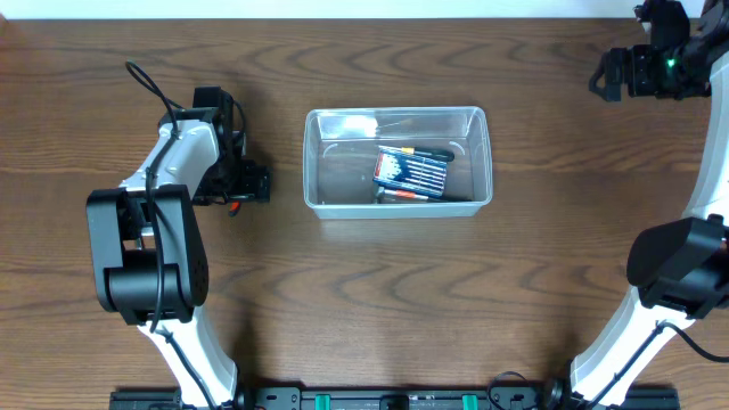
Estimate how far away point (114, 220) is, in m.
0.496
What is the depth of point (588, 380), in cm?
65.1
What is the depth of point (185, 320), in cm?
53.3
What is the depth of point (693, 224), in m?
0.460
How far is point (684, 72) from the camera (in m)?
0.618
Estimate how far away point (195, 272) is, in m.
0.524
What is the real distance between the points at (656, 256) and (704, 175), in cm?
9.0
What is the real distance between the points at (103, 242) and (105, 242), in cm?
0.2
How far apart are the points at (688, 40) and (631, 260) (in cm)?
27.2
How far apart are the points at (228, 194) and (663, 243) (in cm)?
61.7
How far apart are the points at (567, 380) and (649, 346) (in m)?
0.149
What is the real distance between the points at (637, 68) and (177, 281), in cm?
60.6
